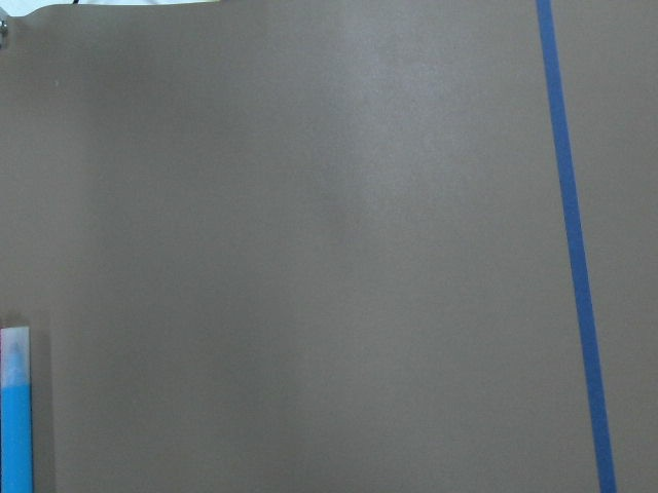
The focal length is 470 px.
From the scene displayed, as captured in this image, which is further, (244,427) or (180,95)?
(180,95)

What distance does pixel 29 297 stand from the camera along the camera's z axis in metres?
0.304

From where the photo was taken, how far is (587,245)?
309 mm

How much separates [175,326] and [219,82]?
16.6 cm

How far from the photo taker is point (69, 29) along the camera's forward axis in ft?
1.077

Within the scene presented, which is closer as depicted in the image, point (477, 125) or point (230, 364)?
point (230, 364)

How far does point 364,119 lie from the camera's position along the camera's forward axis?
321 millimetres

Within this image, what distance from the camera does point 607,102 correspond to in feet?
1.058

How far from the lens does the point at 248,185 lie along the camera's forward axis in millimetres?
315

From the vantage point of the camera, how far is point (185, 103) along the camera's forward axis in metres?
0.322

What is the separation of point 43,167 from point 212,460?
0.221 meters

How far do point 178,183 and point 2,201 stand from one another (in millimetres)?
117

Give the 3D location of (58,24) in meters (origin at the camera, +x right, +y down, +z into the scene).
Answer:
(-0.188, -0.154, 0.328)

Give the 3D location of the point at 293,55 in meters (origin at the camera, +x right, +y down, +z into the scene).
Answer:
(-0.025, -0.130, 0.327)

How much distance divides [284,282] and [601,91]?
0.252 m

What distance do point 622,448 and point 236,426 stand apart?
0.780 ft

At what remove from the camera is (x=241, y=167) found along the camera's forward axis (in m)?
0.316

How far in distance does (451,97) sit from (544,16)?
90mm

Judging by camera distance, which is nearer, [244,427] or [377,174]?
[244,427]

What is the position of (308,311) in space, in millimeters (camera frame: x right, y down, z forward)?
(-13, 43, 303)

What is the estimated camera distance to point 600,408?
0.963ft
